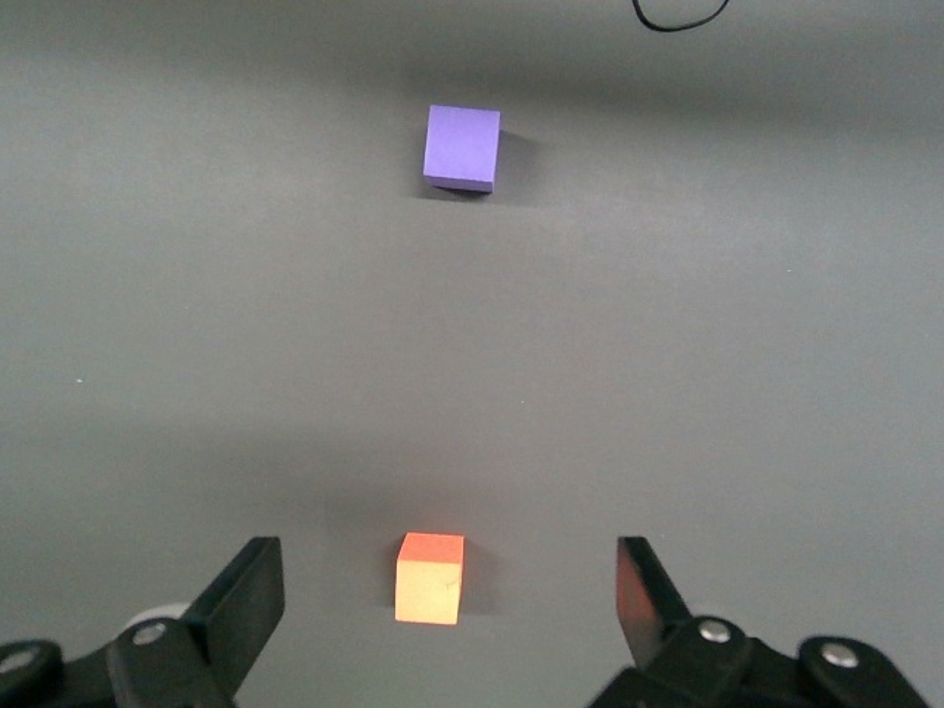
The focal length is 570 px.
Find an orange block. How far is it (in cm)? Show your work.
Pixel: (431, 556)
Opposite edges: (426, 623), (431, 535)
Apparent span = √((431 - 426)² + (623 - 535)²) = 88 px
Physical span ≈ 8.2 cm
Depth = focal length × physical span / apparent span = 570 × 8.2 / 88 = 53.1 cm
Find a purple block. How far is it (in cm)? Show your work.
Pixel: (460, 133)
Opposite edges: (427, 145), (496, 152)
Apparent span = √((496 - 427)² + (152 - 145)²) = 69 px
Physical span ≈ 6.0 cm
Depth = focal length × physical span / apparent span = 570 × 6.0 / 69 = 49.6 cm
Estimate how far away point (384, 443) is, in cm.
58.7
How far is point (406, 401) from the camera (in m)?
0.58
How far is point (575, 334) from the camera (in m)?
0.57
